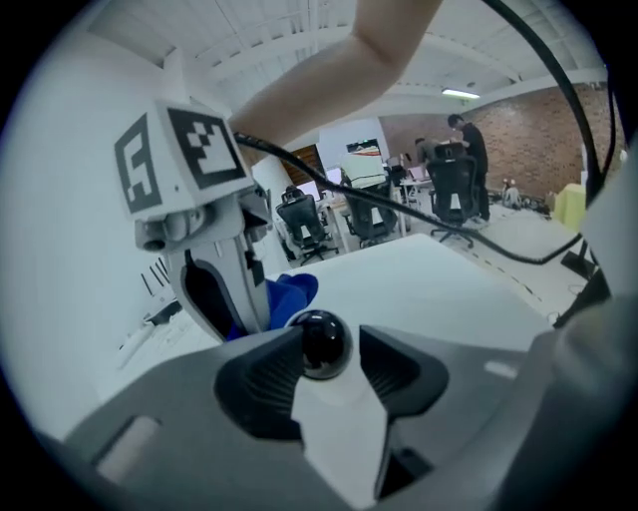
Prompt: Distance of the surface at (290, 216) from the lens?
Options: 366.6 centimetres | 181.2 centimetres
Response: 181.2 centimetres

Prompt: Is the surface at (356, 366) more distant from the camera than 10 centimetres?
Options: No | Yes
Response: Yes

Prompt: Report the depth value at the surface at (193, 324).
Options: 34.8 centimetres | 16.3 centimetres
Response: 34.8 centimetres

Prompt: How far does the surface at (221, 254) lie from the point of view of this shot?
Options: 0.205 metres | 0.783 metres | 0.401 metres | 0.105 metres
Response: 0.105 metres

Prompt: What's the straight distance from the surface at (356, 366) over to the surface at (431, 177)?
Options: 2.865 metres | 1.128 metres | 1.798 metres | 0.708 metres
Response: 1.798 metres

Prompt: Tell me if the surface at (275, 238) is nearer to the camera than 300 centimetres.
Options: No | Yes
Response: Yes

